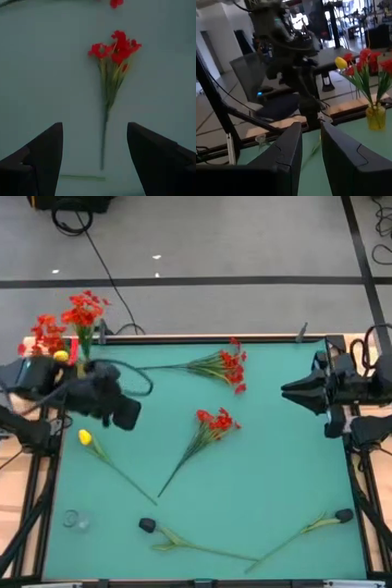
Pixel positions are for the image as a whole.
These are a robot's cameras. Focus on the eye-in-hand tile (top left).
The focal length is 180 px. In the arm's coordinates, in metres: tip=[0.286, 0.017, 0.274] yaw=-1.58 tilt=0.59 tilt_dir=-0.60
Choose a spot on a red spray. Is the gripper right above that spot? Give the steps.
Red spray: at (114, 51)
Spot straight below the gripper: (38, 125)
Offset right in the image: about 0.165 m
Offset up in the image: about 0.172 m
Image right, in the arm's axes = (cos(yaw), sin(yaw)) = (cos(-1.58), sin(-1.58)) = (-0.009, -1.000)
Image up, in the arm's axes = (-sin(yaw), cos(yaw)) = (1.000, -0.009)
Move = offset right * image right + offset up * image up = 0.165 * (-0.009, -1.000) + 0.172 * (1.000, -0.009) = (0.171, -0.167) m
Goal = tip + move = (0.286, 0.017) + (0.171, -0.167) = (0.457, -0.150) m
Length of the move = sqrt(0.171^2 + (-0.167)^2) = 0.239 m
Lined up (within 0.02 m)? 0.239 >= 0.02, so no
